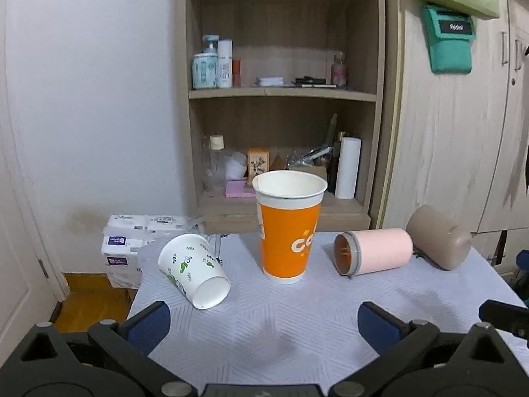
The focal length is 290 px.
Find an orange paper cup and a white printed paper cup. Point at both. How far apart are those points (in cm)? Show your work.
Orange paper cup: pixel (284, 238), depth ~ 35.3 cm
White printed paper cup: pixel (188, 261), depth ~ 34.5 cm
Offset across the image ~ 11.8 cm
Depth offset = 35.3 - 34.5 = 0.8 cm
Distance = sqrt(offset across the image**2 + depth offset**2) = sqrt(11.8**2 + 0.8**2) = 11.8 cm
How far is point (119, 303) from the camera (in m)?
1.29
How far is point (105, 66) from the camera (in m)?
0.84
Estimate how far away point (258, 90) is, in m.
0.63
